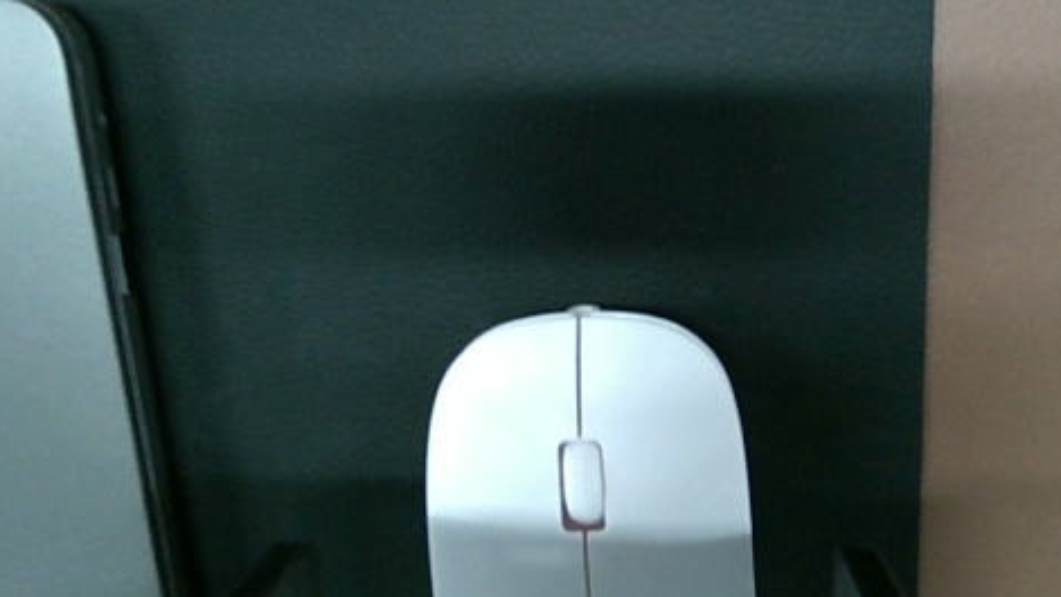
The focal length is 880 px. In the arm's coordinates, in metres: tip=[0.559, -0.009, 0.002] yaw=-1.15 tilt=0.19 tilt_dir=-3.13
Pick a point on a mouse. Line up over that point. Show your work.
Mouse: pixel (589, 555)
Going straight down, the gripper lands at: (578, 567)
Offset right in the picture ≈ 0.002 m
Offset up in the picture ≈ 0.005 m
Picture right, in the arm's axes = (cos(yaw), sin(yaw)) = (cos(-1.15), sin(-1.15)) = (0.408, -0.913)
Picture up, in the arm's axes = (-sin(yaw), cos(yaw)) = (0.913, 0.408)
Move = offset right × picture right + offset up × picture up = 0.002 × (0.408, -0.913) + 0.005 × (0.913, 0.408) = (0.005, 0.000) m
Target = tip + move = (0.559, -0.009) + (0.005, 0.000) = (0.564, -0.009) m
Length of the move = √(0.005² + 0.000²) = 0.005 m
Already lined up (within 0.02 m)? 0.005 < 0.02, so yes
